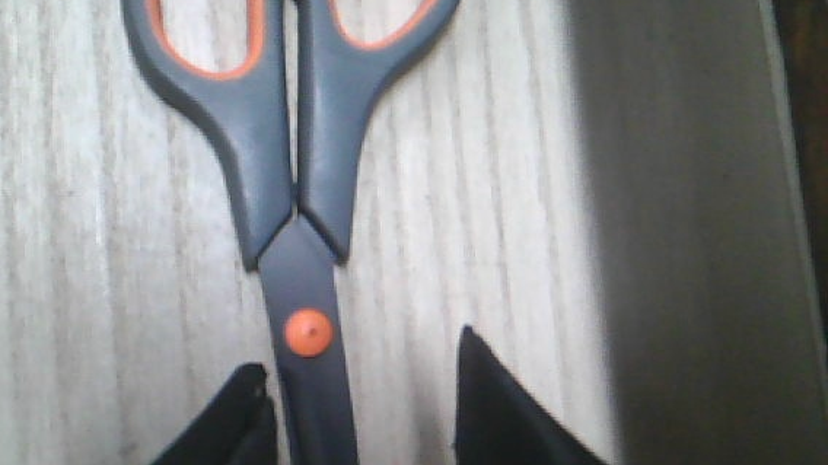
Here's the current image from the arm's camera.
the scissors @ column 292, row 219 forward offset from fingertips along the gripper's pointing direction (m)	0.046
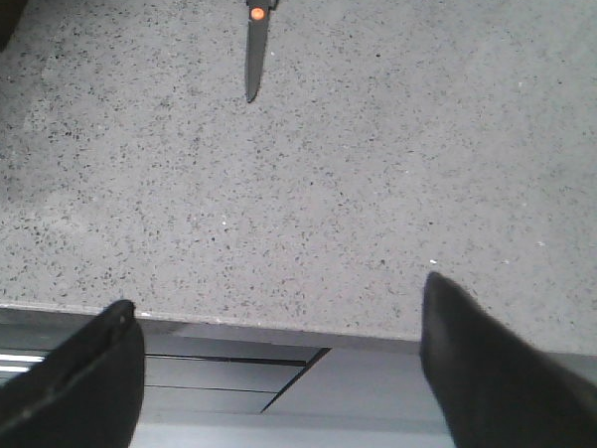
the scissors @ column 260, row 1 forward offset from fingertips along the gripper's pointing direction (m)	0.314
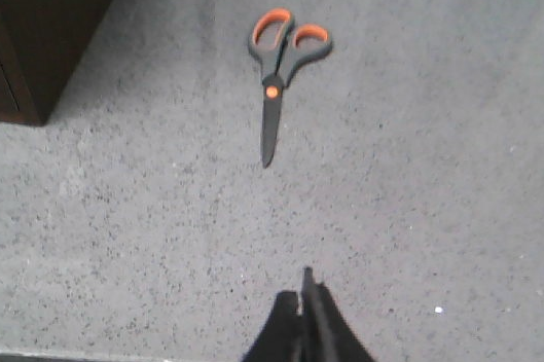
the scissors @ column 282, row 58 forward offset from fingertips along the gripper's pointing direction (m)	0.380
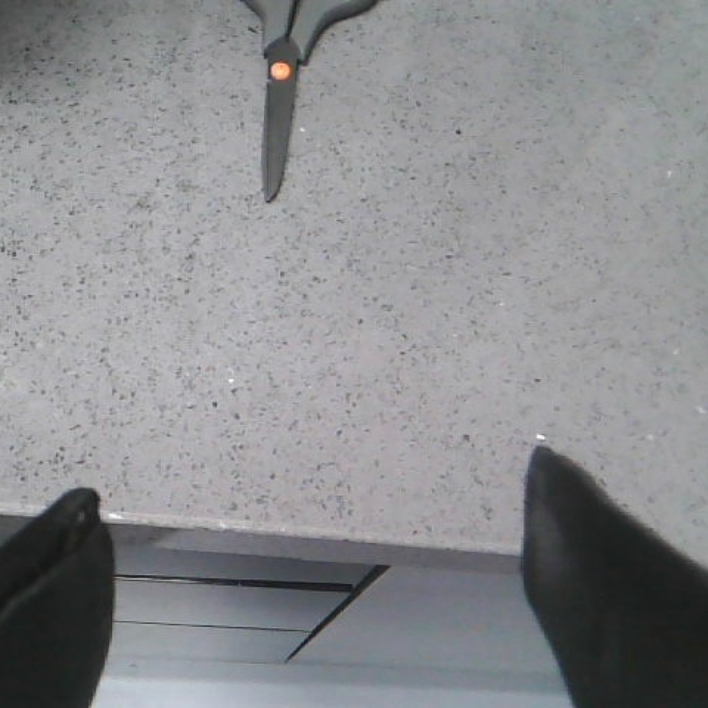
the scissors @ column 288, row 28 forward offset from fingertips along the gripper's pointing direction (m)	0.330
